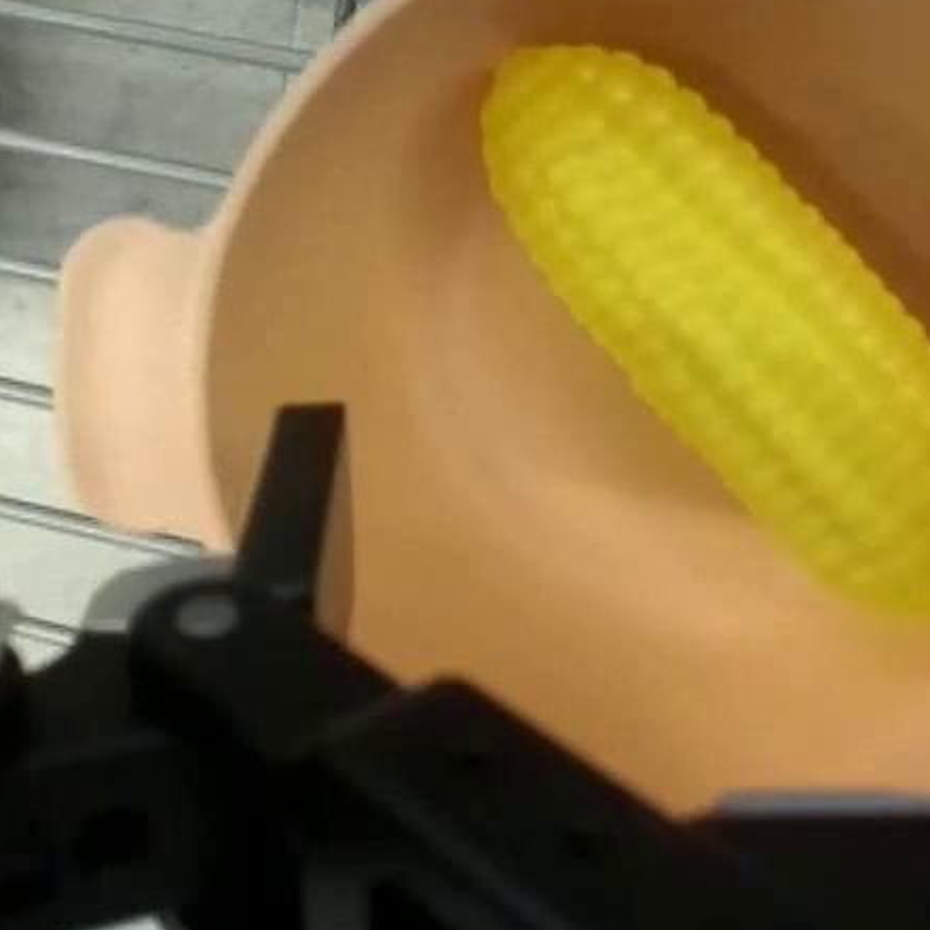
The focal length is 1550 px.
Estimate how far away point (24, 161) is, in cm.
95.6
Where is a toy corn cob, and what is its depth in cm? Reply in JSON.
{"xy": [704, 271], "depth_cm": 18.7}
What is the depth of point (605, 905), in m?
0.078
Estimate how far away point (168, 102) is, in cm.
94.1
